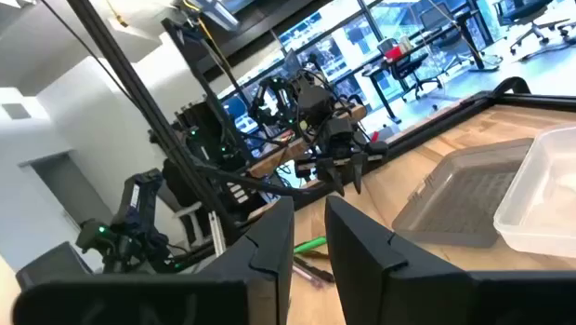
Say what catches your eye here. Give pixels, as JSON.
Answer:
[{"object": "clear lid", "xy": [548, 189]}]

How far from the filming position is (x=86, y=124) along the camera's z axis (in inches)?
143.93

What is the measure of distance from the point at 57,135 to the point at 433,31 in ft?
16.083

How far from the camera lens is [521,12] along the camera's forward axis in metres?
3.122

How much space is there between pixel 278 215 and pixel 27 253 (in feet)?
12.017

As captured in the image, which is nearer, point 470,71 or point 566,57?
point 566,57

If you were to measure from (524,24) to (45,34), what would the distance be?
496.2 cm

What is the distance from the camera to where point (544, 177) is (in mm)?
380

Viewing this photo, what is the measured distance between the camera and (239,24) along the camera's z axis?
3804mm

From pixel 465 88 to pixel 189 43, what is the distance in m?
2.901

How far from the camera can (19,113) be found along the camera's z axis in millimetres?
3404

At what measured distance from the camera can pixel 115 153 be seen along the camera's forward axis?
3.688 metres

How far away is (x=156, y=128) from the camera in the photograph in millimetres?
751

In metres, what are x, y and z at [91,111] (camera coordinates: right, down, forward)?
(-2.387, -0.621, 3.633)

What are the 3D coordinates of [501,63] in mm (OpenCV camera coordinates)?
(2515, -1162, 3537)

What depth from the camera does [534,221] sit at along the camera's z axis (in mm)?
332

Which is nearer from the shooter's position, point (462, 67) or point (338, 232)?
point (338, 232)

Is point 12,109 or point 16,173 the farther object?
point 12,109
